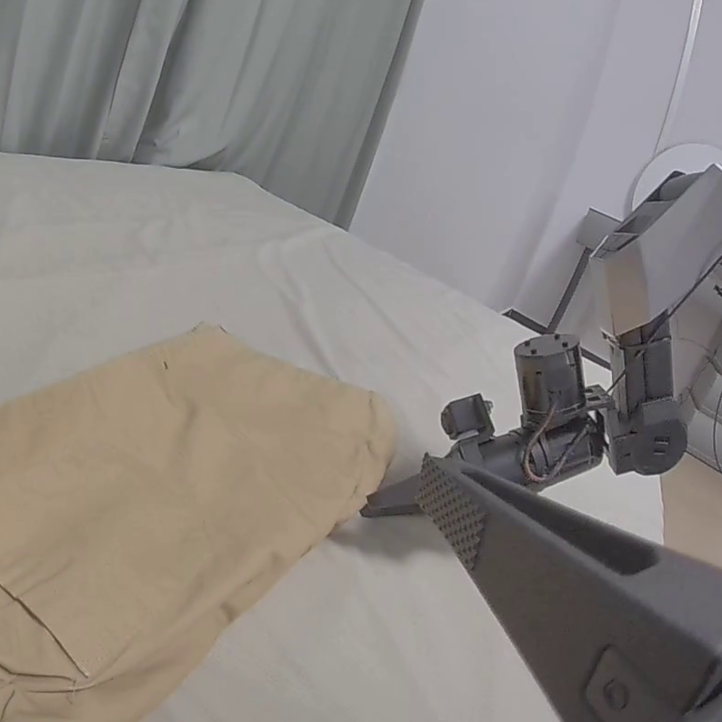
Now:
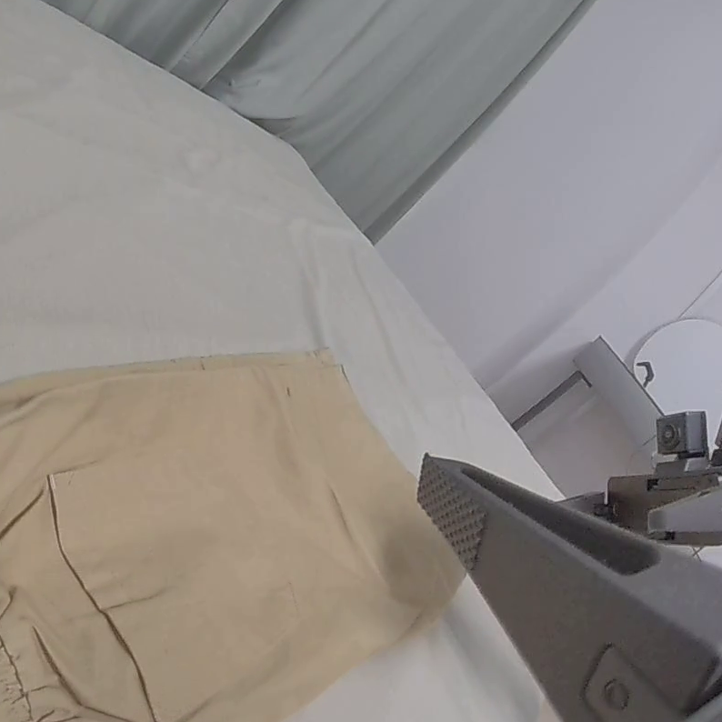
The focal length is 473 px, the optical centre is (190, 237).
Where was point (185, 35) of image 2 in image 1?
[95, 119]
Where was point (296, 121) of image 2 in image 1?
[228, 149]
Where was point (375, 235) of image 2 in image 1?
[344, 219]
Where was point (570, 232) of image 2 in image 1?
[519, 129]
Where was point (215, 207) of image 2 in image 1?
[182, 275]
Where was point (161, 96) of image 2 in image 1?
[96, 189]
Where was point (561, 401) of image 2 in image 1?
[584, 282]
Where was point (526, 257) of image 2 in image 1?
[491, 171]
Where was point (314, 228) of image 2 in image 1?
[281, 245]
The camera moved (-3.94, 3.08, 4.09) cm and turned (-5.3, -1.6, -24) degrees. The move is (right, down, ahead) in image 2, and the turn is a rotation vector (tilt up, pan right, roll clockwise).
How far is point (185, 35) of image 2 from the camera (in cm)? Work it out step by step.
Same point in image 1: (95, 119)
Lens distortion: too large to triangulate
Estimated depth ≈ 126.2 cm
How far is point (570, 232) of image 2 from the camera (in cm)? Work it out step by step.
Same point in image 1: (519, 129)
Lens distortion: too large to triangulate
Estimated depth ≈ 176.1 cm
